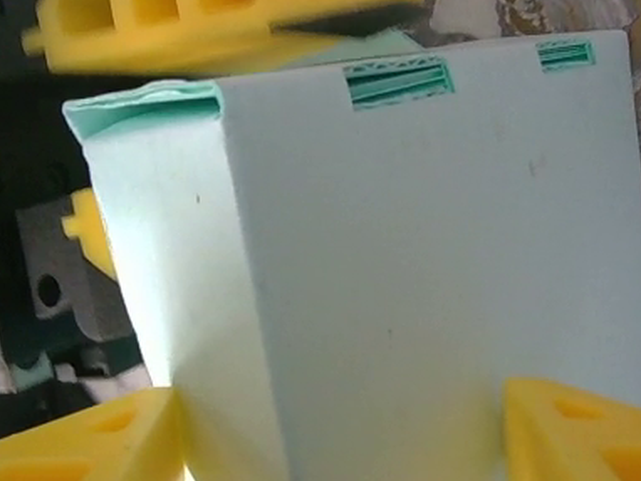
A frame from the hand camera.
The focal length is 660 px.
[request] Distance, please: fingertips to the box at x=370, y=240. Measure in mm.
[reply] 31
